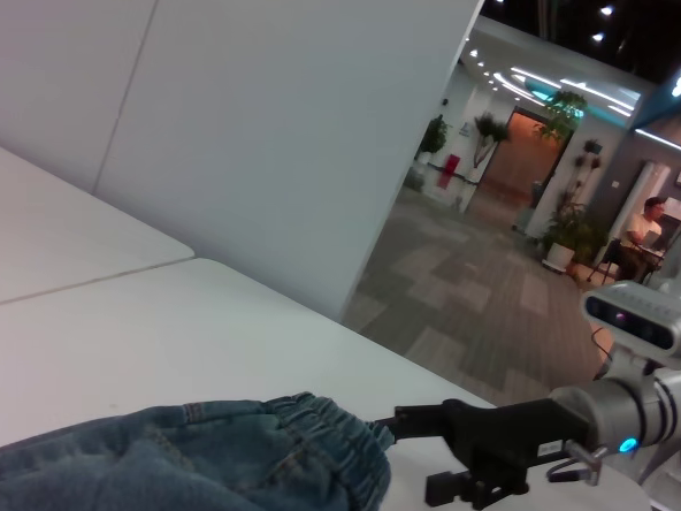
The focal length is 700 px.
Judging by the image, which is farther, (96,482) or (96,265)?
(96,265)

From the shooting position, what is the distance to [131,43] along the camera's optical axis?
91.9 centimetres

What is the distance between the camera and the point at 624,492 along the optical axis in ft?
2.393

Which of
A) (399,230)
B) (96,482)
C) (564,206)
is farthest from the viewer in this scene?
(564,206)

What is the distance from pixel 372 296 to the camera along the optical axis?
3.284 metres

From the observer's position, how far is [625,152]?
5.603 meters

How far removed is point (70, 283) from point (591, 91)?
567.5 centimetres

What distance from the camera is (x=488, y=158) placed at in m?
5.859

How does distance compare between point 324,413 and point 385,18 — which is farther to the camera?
point 385,18

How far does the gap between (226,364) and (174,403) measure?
3.91 inches

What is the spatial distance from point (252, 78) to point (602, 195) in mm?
5341

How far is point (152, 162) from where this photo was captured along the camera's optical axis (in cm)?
93.3

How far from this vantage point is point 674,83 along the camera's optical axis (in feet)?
17.577

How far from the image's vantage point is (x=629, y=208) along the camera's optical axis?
528.5cm

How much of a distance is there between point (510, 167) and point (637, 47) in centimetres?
130.5

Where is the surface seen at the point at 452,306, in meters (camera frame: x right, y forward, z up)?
(0.585, 3.671, -0.268)

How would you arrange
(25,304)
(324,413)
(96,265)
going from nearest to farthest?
(324,413) < (25,304) < (96,265)

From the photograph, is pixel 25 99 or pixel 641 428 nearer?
pixel 641 428

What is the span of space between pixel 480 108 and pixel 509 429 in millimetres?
5723

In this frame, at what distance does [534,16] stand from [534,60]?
34.9 cm

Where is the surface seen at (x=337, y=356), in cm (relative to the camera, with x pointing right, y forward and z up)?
(-0.3, 75.8, -10.9)

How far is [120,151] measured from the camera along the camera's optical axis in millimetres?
944

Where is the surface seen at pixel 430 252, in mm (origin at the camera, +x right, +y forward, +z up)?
(608, 4728, 19)
